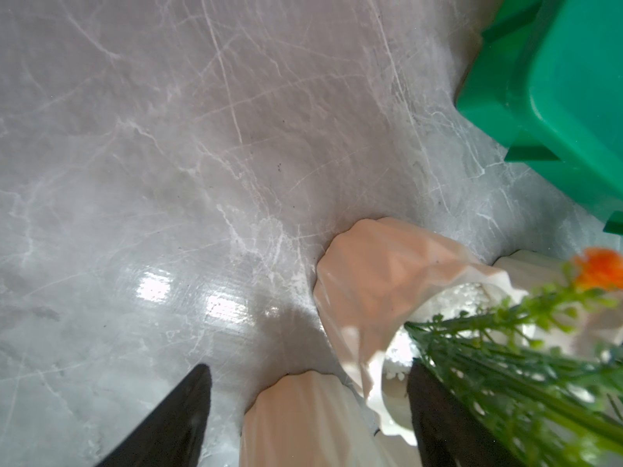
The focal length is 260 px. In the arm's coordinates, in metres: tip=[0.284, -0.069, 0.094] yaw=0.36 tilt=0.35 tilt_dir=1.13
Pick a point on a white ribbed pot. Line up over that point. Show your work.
White ribbed pot: at (297, 424)
Where the gripper would land: (280, 282)
Gap right in the image ~ 0.003 m
Gap up in the image ~ -0.072 m
Image right, in the arm's axes = (cos(yaw), sin(yaw)) = (cos(0.36), sin(0.36)) = (0.936, 0.352)
Image up, in the arm's axes = (-sin(yaw), cos(yaw)) = (-0.352, 0.936)
Move = gap right * image right + gap up * image up = 0.003 * (0.936, 0.352) + (-0.072) * (-0.352, 0.936) = (0.028, -0.066) m
New position = tip + move = (0.284, -0.069) + (0.028, -0.066) = (0.312, -0.135) m
Length of the move = sqrt(0.028**2 + (-0.066)**2) = 0.072 m
Lined up before moving (within 0.02 m)? 0.072 >= 0.02, so no
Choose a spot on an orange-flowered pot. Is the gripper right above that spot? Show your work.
Orange-flowered pot: at (373, 283)
Where the gripper would land: (280, 282)
Gap right in the image ~ 0.035 m
Gap up in the image ~ 0.021 m
Image right, in the arm's axes = (cos(yaw), sin(yaw)) = (cos(0.36), sin(0.36)) = (0.936, 0.352)
Image up, in the arm's axes = (-sin(yaw), cos(yaw)) = (-0.352, 0.936)
Move = gap right * image right + gap up * image up = 0.035 * (0.936, 0.352) + 0.021 * (-0.352, 0.936) = (0.025, 0.032) m
New position = tip + move = (0.284, -0.069) + (0.025, 0.032) = (0.309, -0.037) m
Length of the move = sqrt(0.025**2 + 0.032**2) = 0.041 m
Lined up (within 0.02 m)? 0.041 >= 0.02, so no
